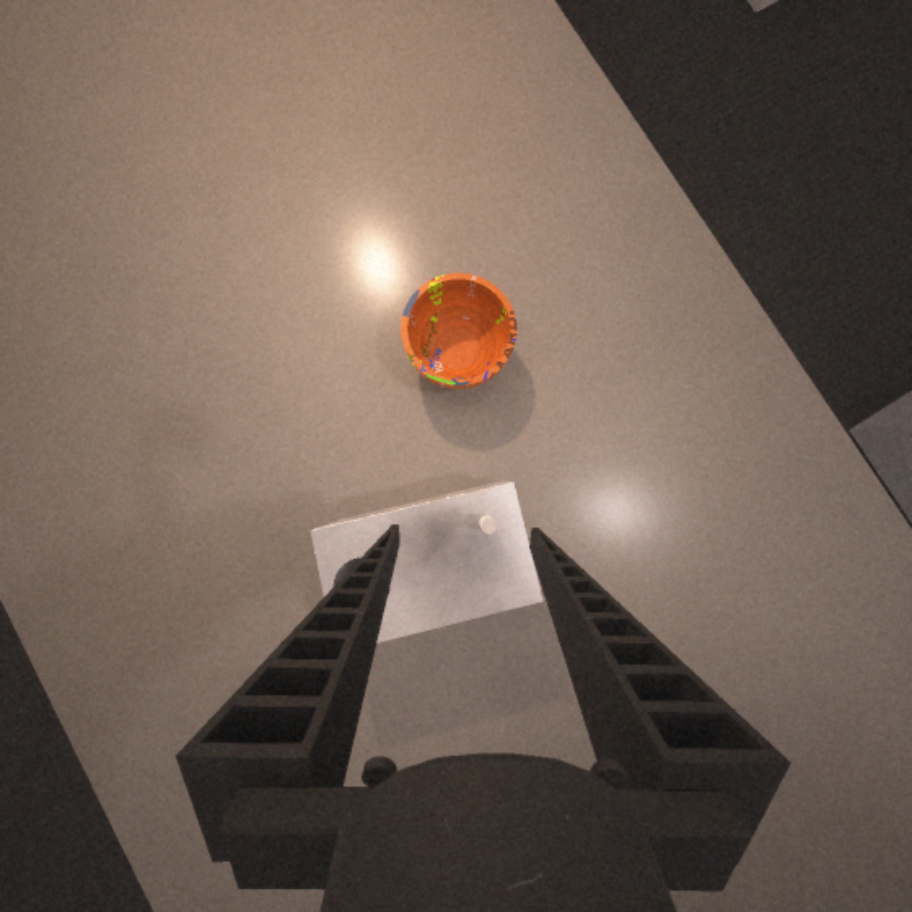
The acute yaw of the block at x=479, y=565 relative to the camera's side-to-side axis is 13°.
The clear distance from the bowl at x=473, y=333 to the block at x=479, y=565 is 7.2 cm.
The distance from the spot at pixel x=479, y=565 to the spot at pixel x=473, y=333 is 18.2 cm.
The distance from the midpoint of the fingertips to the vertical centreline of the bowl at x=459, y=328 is 13.4 cm.
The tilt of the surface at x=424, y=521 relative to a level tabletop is 0°.
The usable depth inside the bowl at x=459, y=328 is 3.5 cm.
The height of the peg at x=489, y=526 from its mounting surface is 1.5 cm.
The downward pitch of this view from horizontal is 86°.
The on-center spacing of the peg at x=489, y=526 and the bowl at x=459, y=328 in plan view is 13.6 cm.
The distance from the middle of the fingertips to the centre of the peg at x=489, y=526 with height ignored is 1.6 cm.
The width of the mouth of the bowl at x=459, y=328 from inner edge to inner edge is 7.4 cm.
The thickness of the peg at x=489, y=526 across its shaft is 0.9 cm.
